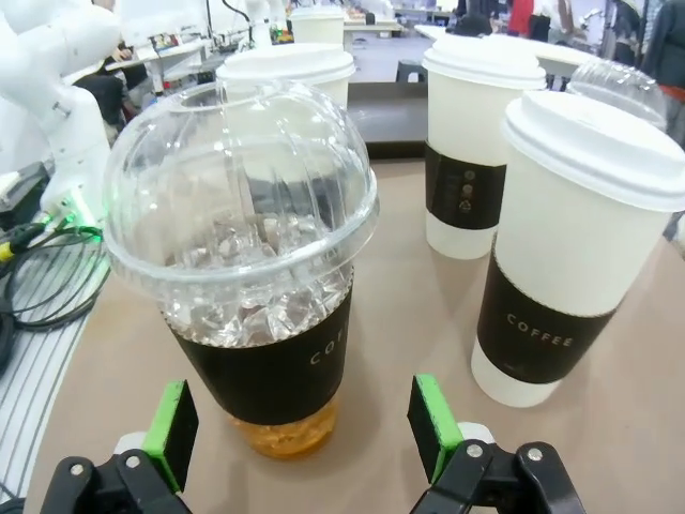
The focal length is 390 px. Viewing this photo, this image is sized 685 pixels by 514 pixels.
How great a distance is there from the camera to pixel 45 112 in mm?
461

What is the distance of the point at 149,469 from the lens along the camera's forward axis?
77 mm

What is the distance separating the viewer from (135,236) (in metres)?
0.090

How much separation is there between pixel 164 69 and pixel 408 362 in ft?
7.958

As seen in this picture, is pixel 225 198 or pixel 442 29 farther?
pixel 442 29

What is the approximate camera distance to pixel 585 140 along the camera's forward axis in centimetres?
10.6

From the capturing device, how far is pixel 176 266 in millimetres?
90

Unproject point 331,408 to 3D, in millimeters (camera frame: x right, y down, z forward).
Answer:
(-6, 70, 185)

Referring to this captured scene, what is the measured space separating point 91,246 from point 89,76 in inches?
93.57

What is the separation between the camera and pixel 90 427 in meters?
0.200

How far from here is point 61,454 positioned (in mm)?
181

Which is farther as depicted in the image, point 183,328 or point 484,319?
point 484,319

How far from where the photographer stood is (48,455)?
0.587 ft

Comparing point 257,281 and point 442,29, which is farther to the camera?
point 442,29

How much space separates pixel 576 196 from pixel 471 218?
172 mm

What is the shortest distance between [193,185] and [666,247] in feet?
1.524

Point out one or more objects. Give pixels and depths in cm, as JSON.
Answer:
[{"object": "iced cup", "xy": [252, 278], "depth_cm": 8.9}]

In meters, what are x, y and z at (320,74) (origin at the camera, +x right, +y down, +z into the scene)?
(-0.012, -0.108, 0.199)
